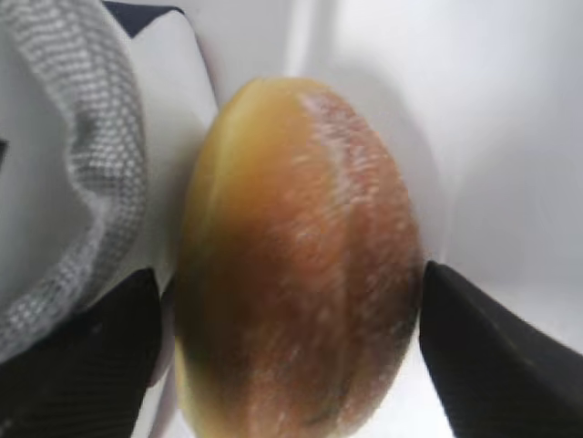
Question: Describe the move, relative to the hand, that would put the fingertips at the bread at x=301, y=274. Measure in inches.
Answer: 0.1 inches to the right, then 0.8 inches up, then 0.7 inches back.

